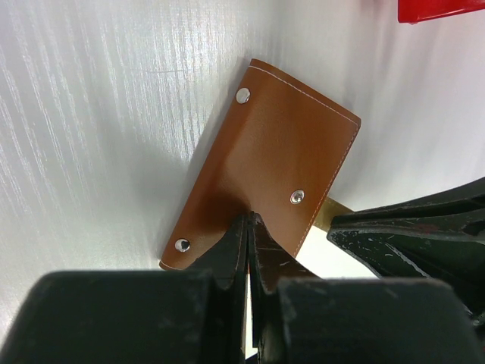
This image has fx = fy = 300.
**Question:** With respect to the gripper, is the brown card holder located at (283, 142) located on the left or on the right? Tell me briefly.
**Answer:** right

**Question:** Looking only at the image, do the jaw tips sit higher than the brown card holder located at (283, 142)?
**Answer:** No.

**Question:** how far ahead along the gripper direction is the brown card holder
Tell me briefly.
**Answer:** 22 mm along the approach axis.

